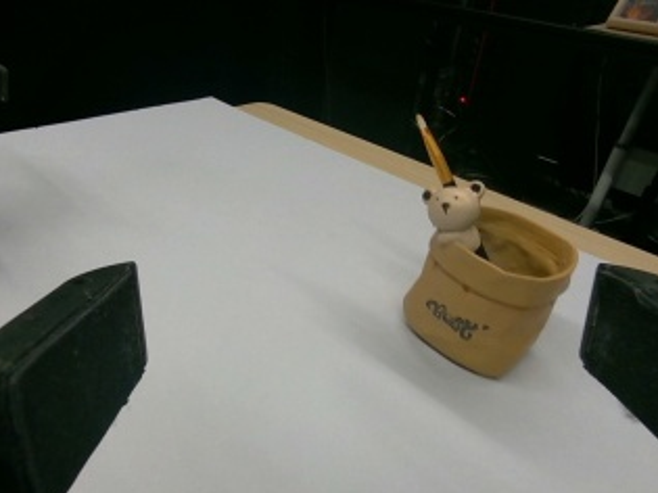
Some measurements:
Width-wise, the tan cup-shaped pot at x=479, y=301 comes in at 0.071 metres.
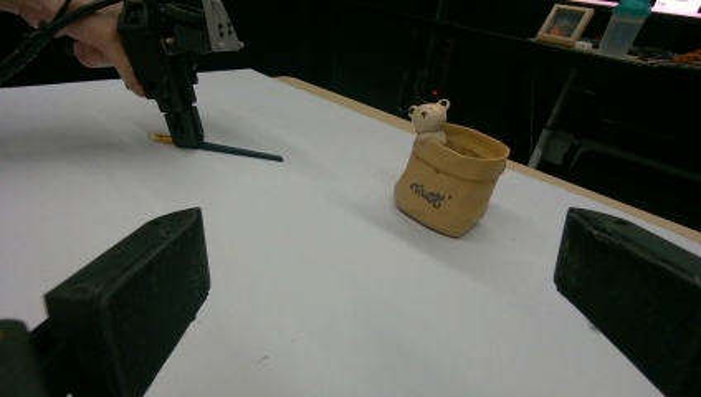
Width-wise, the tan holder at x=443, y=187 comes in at 0.074 metres.
